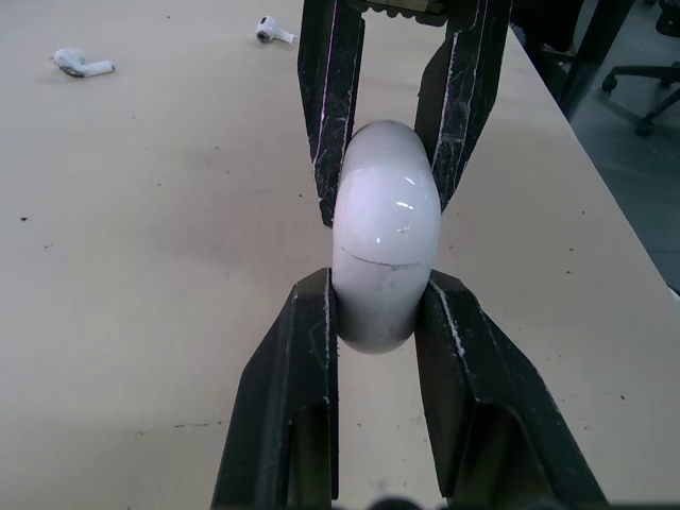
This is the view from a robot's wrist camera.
1. What is the depth value of the earbud case at pixel [385, 255], in millimeters? Digits only.
72
2. Estimate the true distance between the spot at [310, 65] and the earbud case at pixel [385, 255]. I need it in millimeters. Digits only.
55
3. What distance is the spot at [380, 136] from the camera at, in millimeters? Digits only.
87
4. Give me the range from the camera to the spot at [614, 417]. I need it in millimeters. Digits only.
132
5. camera to the spot at [374, 320] distance pls
I need it in millimeters. Digits only.
81
